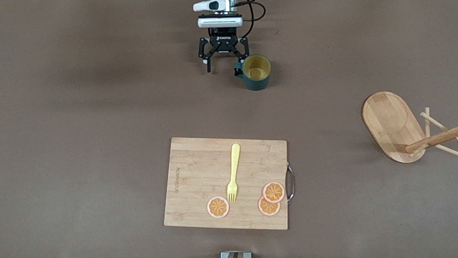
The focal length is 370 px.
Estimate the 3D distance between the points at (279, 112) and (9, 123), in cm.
80.3
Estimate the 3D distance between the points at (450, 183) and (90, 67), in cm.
110.3
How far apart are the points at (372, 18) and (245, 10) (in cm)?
41.4
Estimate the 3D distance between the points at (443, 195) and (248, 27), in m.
0.731
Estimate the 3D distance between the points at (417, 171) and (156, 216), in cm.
73.4
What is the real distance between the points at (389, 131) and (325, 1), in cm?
46.1
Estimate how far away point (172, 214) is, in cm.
98.8
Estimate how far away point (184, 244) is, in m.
0.979
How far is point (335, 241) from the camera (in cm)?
97.2
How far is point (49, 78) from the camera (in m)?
1.151
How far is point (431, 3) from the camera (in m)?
1.228
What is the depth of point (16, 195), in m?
1.029
